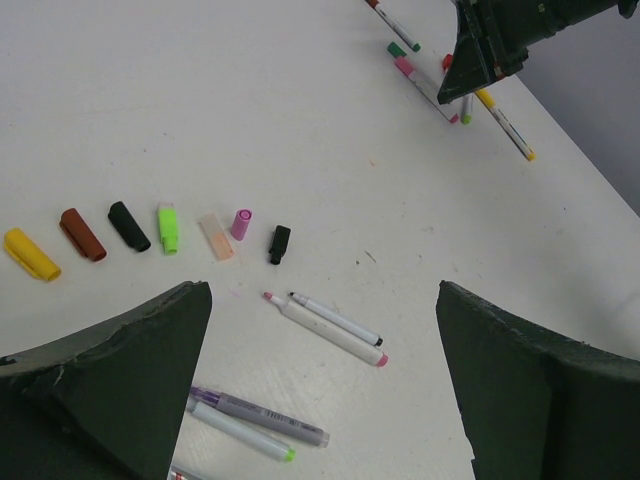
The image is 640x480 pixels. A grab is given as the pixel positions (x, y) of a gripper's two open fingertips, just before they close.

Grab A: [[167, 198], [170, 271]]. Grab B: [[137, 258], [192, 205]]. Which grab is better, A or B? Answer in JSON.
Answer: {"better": "A", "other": "blocked"}

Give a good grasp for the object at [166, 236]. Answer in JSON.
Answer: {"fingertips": [[162, 195], [175, 275]]}

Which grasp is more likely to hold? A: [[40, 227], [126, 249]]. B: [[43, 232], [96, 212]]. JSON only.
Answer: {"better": "B", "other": "slips"}

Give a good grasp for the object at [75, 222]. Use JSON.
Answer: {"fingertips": [[51, 197], [115, 281]]}

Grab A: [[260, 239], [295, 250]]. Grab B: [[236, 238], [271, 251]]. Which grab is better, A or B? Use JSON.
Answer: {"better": "A", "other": "finger_hits_object"}

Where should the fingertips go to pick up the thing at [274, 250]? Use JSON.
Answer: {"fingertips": [[258, 241], [296, 253]]}

